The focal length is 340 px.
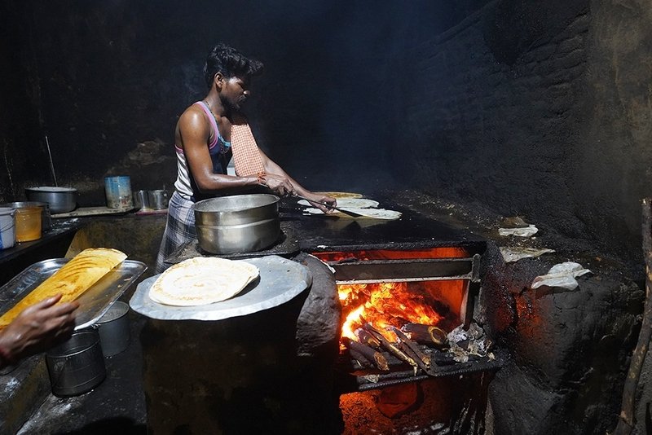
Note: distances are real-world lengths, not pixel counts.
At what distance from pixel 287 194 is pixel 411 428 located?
2.30 metres

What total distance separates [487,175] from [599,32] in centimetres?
159

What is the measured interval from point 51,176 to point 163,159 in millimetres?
1650

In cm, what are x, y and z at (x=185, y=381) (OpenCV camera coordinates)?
(-79, 92, 193)

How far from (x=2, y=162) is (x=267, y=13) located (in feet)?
15.6

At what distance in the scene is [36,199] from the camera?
14.7 feet

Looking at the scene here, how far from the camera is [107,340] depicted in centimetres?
371

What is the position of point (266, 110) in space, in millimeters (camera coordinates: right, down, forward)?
(-1154, -2064, 6590)

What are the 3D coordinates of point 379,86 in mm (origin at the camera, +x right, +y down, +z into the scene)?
(1108, -2714, 7098)

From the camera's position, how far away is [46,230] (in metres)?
3.90

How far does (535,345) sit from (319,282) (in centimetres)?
148

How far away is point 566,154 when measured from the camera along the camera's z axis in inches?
109

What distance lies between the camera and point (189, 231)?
9.52 ft

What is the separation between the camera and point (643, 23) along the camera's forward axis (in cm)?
211

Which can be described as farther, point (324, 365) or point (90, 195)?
point (90, 195)

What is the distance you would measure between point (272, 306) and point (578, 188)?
2637 mm

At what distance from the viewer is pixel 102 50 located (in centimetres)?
555

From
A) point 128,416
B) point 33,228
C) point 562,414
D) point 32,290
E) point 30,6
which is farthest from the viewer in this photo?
point 30,6

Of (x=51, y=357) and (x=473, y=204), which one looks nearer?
(x=51, y=357)

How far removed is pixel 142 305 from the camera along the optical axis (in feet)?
4.58

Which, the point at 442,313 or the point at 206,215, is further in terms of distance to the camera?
the point at 442,313

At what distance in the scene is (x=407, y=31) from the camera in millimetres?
6090

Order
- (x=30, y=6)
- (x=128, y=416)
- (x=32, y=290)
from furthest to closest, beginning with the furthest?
1. (x=30, y=6)
2. (x=128, y=416)
3. (x=32, y=290)
